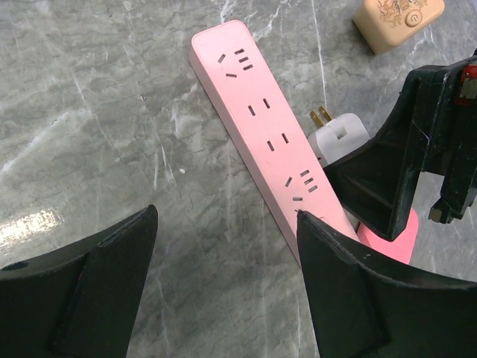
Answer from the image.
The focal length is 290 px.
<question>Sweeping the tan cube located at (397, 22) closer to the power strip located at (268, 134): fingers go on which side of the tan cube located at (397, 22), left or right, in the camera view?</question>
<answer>Right</answer>
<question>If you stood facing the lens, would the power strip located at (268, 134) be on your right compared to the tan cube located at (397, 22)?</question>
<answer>Yes</answer>
